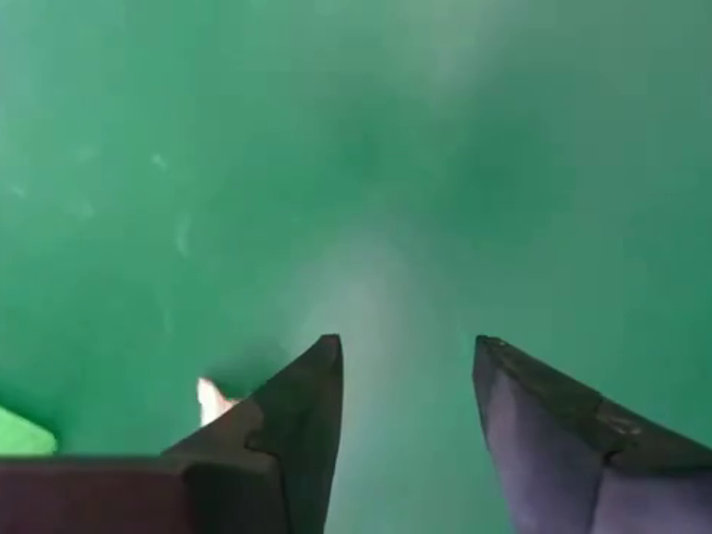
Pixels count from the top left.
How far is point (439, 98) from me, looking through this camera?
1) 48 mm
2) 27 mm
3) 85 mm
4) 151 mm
4)
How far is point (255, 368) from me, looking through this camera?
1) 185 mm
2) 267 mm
1)
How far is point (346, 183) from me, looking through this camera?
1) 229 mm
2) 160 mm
2)
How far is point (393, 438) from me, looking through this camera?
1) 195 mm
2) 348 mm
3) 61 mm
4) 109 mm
1)
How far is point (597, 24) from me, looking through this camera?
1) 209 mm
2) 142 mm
2)
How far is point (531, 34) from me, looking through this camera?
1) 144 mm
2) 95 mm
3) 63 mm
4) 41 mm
1)
